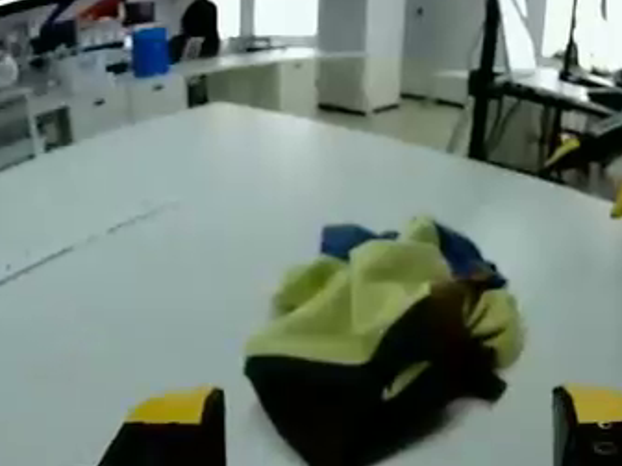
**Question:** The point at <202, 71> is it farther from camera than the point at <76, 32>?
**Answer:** No.

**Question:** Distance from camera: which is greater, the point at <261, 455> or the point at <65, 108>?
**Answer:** The point at <65, 108>.

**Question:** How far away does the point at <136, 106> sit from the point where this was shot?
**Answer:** 2.19 m.

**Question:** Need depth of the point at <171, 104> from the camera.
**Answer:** 2.35 m.

